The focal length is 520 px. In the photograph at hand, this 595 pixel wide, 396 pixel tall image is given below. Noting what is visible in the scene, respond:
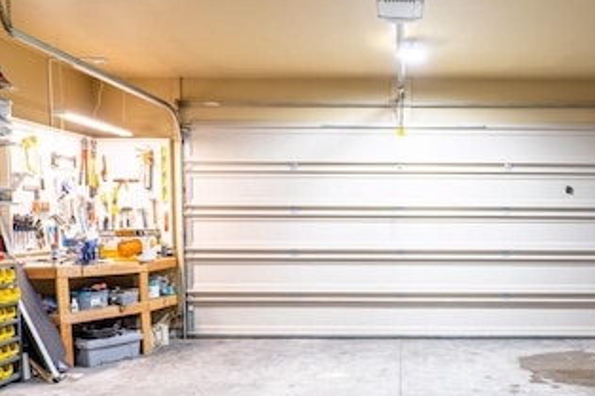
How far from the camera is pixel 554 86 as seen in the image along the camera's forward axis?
223 inches

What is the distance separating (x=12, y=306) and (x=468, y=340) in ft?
14.2

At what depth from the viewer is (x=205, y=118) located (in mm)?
6458

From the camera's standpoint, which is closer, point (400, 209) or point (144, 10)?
point (144, 10)

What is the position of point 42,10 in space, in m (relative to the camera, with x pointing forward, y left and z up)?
(4.73, 1.85, 1.38)

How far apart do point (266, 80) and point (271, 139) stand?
0.67 m

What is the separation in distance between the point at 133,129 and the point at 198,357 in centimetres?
284

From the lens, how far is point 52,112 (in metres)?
5.93

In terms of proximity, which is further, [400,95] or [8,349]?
[400,95]

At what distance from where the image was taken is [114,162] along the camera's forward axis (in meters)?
6.49

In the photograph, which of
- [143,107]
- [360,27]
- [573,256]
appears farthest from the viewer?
[143,107]

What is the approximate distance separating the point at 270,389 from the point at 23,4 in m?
3.43

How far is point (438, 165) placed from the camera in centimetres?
586

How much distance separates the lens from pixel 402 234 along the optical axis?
5.90m

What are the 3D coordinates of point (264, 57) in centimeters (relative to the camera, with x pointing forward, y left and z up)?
(555, 25, 135)

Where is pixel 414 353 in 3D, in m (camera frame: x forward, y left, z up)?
(5.02, -1.20, -1.58)

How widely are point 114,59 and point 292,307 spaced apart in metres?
3.14

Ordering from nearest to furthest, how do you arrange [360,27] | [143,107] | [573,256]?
1. [360,27]
2. [573,256]
3. [143,107]

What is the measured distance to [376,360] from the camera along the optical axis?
15.7ft

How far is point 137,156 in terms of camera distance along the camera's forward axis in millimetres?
6512

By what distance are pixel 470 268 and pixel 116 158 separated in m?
4.20

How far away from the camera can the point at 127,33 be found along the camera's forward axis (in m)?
5.14

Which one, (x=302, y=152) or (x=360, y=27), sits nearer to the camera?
(x=360, y=27)
